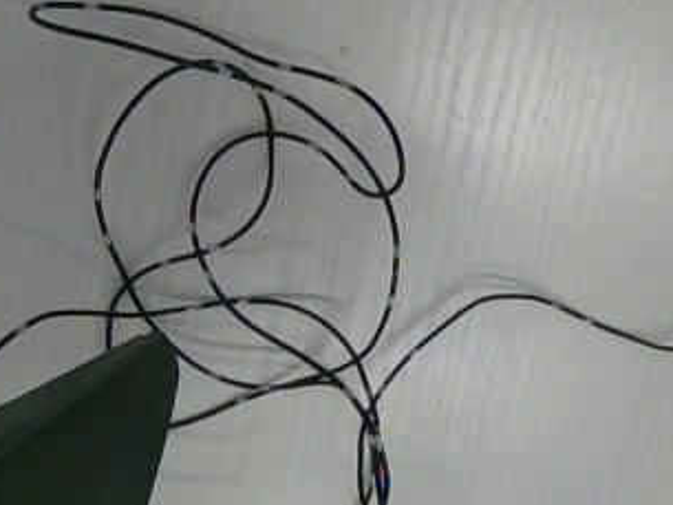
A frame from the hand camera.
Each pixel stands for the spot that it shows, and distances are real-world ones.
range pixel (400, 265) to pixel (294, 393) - 1.8 in
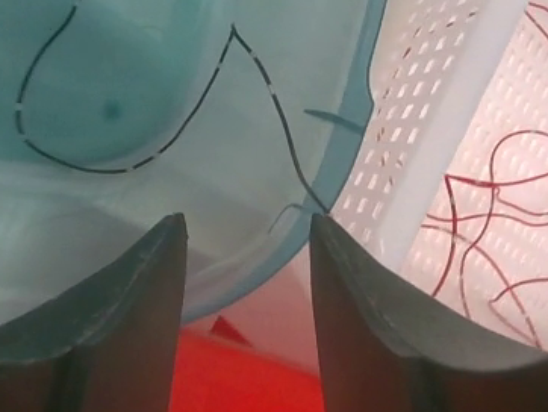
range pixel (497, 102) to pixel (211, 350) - 8.2 in
